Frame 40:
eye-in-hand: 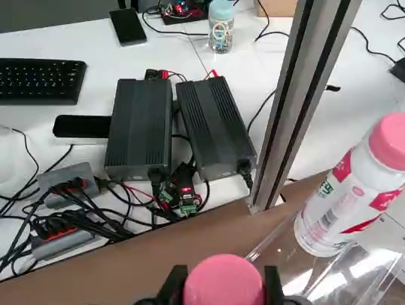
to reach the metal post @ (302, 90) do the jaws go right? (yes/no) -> yes
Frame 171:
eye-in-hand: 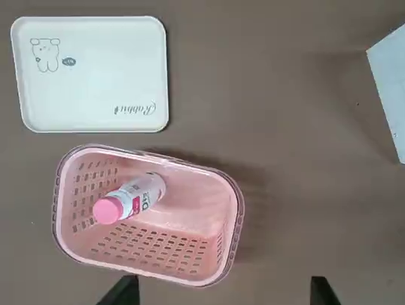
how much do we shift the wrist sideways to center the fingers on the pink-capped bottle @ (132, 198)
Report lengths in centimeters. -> left by 17.0
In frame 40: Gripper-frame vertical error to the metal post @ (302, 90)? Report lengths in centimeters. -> up by 12.9
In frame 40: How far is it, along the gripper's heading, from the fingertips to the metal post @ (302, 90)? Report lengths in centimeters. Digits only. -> 16.7
